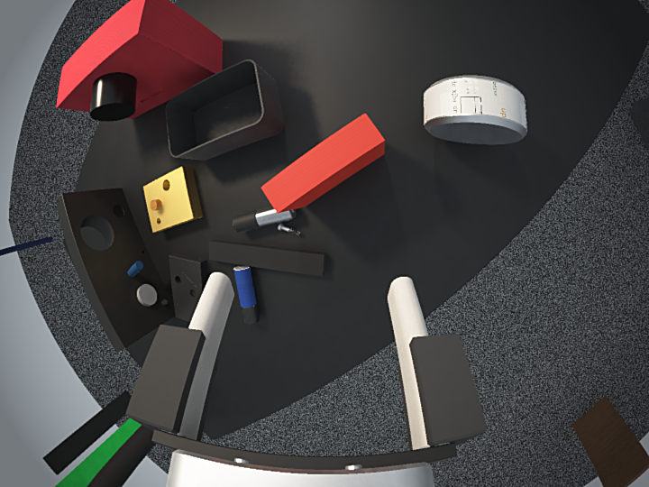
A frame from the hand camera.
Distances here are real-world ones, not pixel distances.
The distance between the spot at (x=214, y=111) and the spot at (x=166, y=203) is 122mm.
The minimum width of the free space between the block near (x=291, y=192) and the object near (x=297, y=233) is 25mm.
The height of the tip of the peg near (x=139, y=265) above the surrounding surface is 26mm.
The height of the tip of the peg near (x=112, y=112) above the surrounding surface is 35mm.
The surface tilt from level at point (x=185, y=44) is 90 degrees.
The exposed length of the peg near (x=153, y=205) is 9mm.
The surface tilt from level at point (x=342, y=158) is 0 degrees.
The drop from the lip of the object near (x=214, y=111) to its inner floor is 48mm.
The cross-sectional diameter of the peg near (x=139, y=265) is 11mm.
